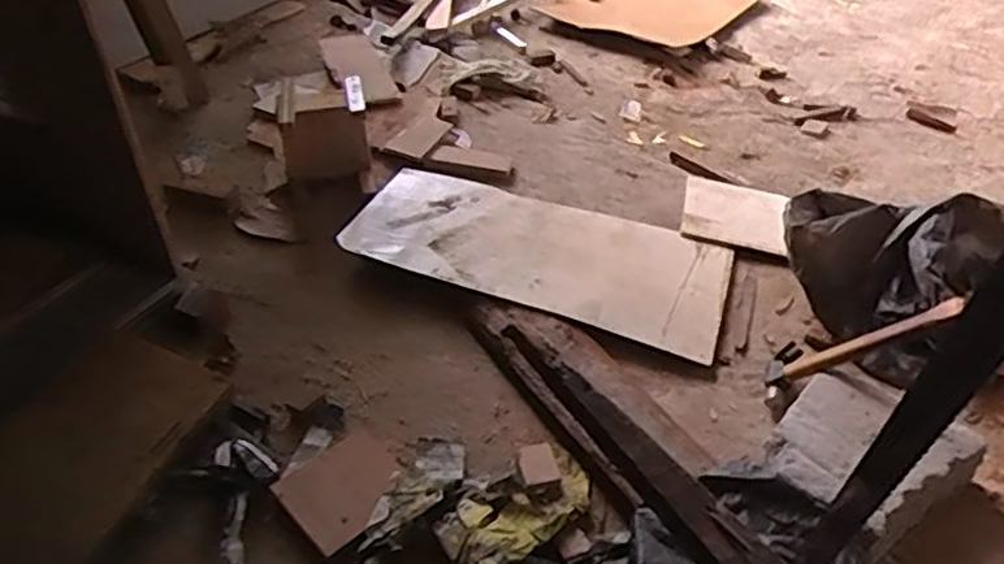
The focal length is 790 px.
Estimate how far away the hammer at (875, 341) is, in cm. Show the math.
Edge pixels: (764, 378), (964, 306)
True size across the line of sight ≈ 25.5 cm
Apparent size = √((964 − 764)² + (378 − 306)²) = 213 px
Depth = focal length × true size / apparent size = 790 × 25.5 / 213 = 94.6 cm
